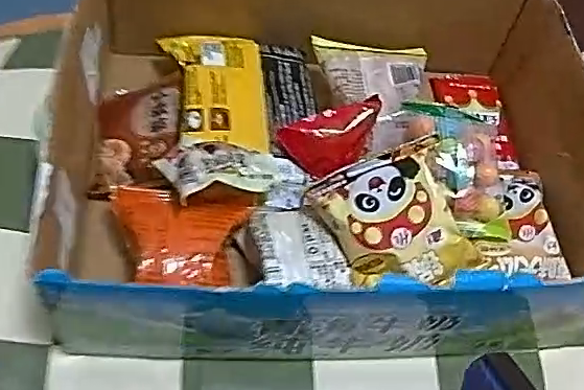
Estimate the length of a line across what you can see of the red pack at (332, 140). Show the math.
Real span ≈ 5.9 cm
Opposite edges: (287, 157), (375, 125)
Span in pixels = √((375 - 287)² + (157 - 125)²) = 94 px
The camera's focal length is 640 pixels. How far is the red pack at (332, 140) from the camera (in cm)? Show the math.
Depth = focal length × real span / span in pixels = 640 × 5.9 / 94 = 40.2 cm
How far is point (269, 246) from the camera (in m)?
0.363
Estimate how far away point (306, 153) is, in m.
0.399
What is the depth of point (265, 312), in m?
0.297
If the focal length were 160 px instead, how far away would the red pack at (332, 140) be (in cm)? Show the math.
Depth = focal length × real span / span in pixels = 160 × 5.9 / 94 = 10.0 cm
